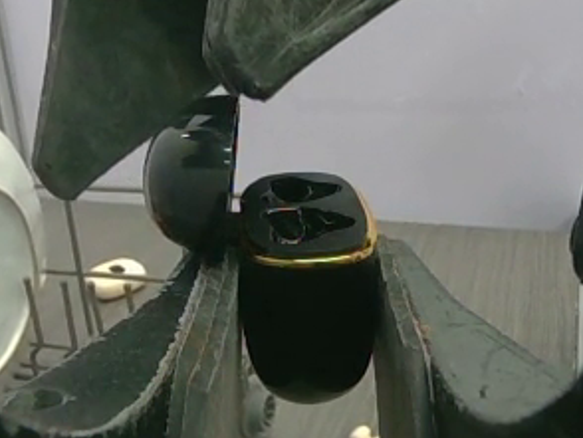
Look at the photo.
The direct distance between the surface at (375, 335) and the surface at (288, 137) works out to 0.77 meters.
From the lens, the surface at (149, 260) is about 0.81 meters away.
Looking at the surface at (375, 335) and the surface at (540, 270), what sits nearer the lens is the surface at (375, 335).
From the viewpoint of this photo, the surface at (8, 292) is 0.50 meters away.
